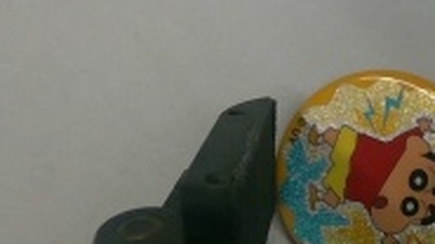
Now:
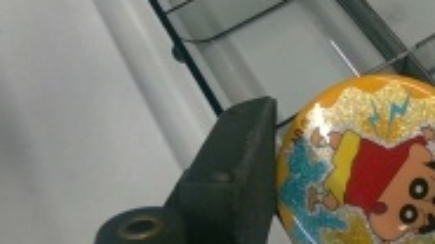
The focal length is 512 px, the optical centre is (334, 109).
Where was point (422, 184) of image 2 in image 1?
moved
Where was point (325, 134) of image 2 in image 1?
moved
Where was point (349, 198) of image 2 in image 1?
moved
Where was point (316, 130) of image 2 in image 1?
moved
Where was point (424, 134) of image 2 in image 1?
moved
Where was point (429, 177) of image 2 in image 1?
moved
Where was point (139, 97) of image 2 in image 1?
out of view
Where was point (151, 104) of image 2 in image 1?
out of view
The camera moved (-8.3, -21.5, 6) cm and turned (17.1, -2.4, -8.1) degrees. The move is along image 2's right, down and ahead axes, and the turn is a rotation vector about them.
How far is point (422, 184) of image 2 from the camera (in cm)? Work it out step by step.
Match in image 1: it moved, so can't triangulate
Estimated depth ≈ 8.7 cm
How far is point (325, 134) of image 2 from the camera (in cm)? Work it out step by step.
Match in image 1: it moved, so can't triangulate
Estimated depth ≈ 8.8 cm
